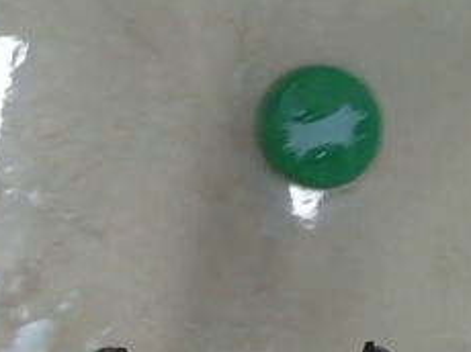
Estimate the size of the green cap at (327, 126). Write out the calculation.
Real span ≈ 2.9 cm
Edge pixels: (259, 126), (381, 126)
Apparent span = 381 - 259 = 122 px
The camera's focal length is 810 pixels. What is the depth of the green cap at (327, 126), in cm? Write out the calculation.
Distance from the camera = focal length · real span / apparent span = 810 · 2.9 / 122 = 19.3 cm
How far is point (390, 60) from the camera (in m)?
0.200
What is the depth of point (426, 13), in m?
0.199
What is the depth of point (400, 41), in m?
0.200
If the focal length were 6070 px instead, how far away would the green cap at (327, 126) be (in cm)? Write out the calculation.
Distance from the camera = focal length · real span / apparent span = 6070 · 2.9 / 122 = 144.3 cm
